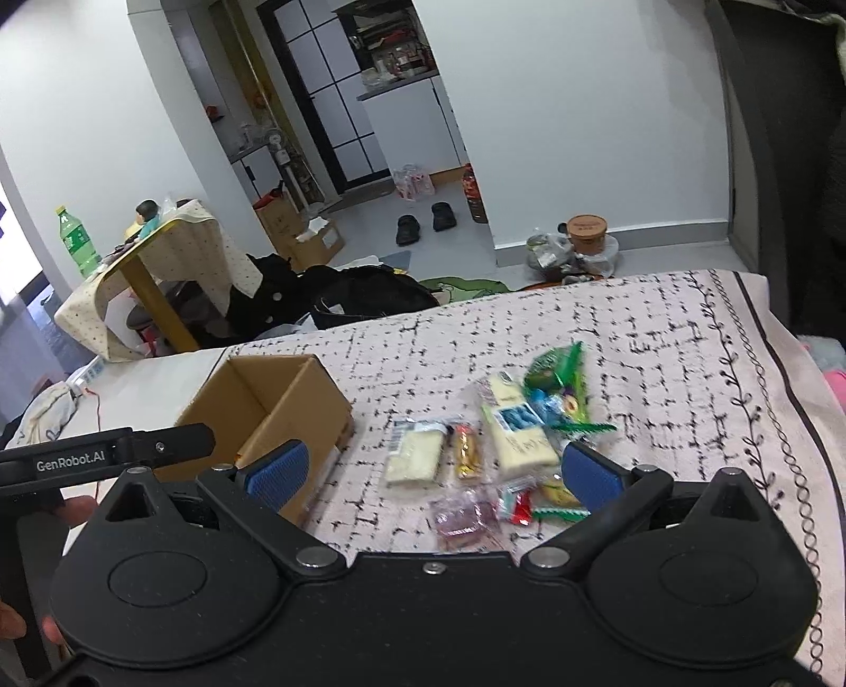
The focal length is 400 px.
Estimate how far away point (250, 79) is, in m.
2.428
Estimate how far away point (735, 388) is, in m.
0.255
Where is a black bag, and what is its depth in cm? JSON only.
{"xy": [368, 291], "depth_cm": 123.0}
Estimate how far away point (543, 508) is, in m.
0.270
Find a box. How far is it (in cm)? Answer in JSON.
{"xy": [259, 401], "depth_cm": 46.7}
